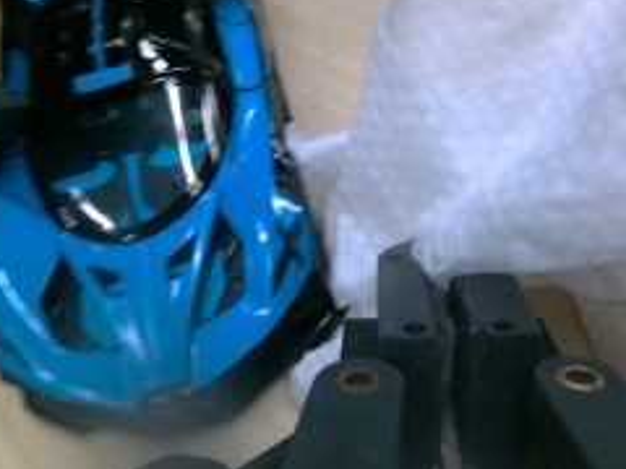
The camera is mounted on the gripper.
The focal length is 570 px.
**What's the distance to pixel [27, 439] from the camera position? A rough figure will do. Spell it out.**
Five inches.

**Let me know the depth of pixel [489, 89]. A rough figure will do. Spell it out.**
Three inches.

**please estimate depth for pixel [123, 220]
A rough figure will do. Spell it out.**
Five inches.

**Give me the range from the camera to pixel [283, 277]. A rough figure will do. Spell it out.**
Four inches.

**Pixel [6, 274] — depth? A rough figure will do. Spell it out.**
Four inches.

**How far do you reckon pixel [27, 439] is from pixel [489, 89]? A rough figure will do. Spell it out.**
Four inches.

**Pixel [74, 225] — depth? A rough figure will do. Spell it out.**
Five inches.

